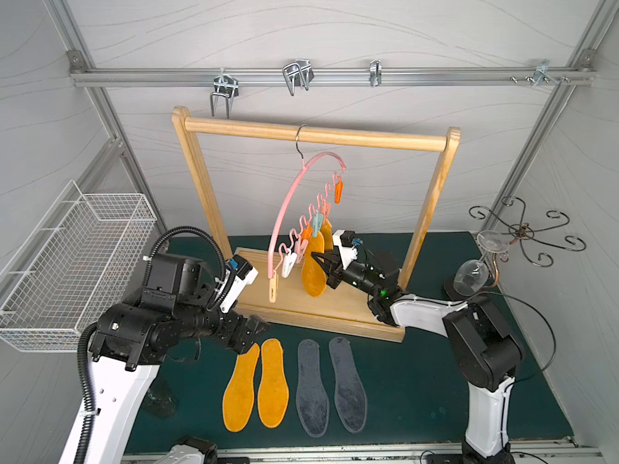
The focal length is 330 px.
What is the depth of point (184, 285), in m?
0.477
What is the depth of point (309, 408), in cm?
84.3
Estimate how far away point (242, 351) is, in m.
0.554
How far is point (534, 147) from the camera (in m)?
0.975
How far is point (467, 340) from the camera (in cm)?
53.7
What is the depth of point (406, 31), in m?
0.772
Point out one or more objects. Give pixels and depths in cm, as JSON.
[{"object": "dark grey insole", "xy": [351, 401], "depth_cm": 85.6}, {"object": "aluminium top rail", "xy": [578, 75], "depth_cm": 80.1}, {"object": "wine glass", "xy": [472, 276], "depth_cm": 87.5}, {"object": "metal glass holder stand", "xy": [487, 221], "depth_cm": 120.2}]
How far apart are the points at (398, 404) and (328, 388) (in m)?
0.183
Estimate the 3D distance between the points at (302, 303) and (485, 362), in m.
0.589
